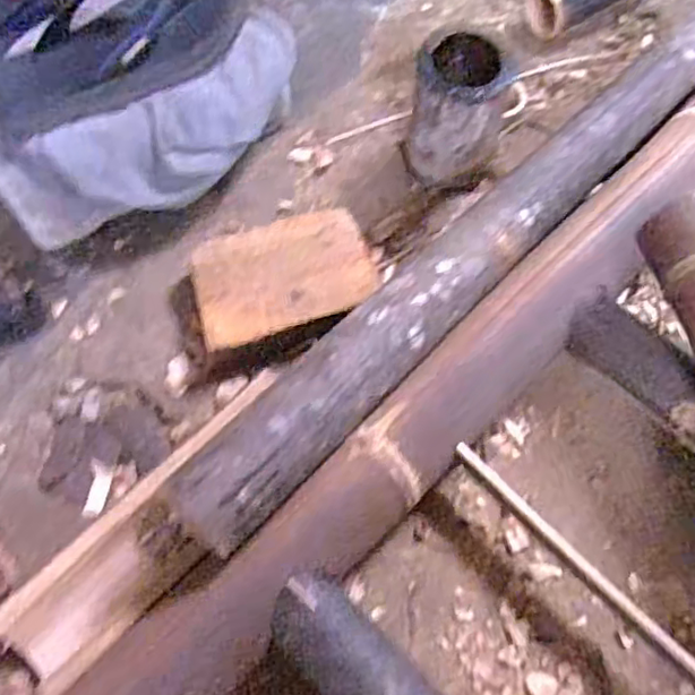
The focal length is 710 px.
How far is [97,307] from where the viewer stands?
26.76 inches

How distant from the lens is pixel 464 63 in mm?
682

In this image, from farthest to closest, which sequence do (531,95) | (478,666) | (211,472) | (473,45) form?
1. (531,95)
2. (473,45)
3. (478,666)
4. (211,472)

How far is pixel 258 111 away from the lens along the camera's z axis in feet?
2.282

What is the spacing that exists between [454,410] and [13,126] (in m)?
0.450

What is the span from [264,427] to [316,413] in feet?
0.125

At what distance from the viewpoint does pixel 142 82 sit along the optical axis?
652 millimetres

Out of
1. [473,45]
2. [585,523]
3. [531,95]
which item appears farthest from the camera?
[531,95]

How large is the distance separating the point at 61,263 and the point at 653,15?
2.456 feet

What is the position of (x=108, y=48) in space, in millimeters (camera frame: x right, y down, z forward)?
(-222, -278, 662)

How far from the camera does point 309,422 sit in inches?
19.90

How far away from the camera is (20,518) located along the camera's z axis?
59.8cm

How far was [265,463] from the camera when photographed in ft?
1.604

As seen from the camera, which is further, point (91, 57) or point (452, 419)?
point (91, 57)

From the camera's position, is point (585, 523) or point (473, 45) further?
point (473, 45)

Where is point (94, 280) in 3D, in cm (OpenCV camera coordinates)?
(-24.4, -6.5, 68.8)

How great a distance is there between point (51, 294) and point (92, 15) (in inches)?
10.66

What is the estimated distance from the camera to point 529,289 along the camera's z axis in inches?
24.22

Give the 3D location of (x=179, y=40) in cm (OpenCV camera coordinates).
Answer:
(-15.9, -29.0, 67.4)

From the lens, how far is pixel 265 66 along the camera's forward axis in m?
0.710

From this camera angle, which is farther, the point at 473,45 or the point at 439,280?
the point at 473,45

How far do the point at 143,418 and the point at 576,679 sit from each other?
42.2cm

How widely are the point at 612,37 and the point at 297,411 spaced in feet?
2.211
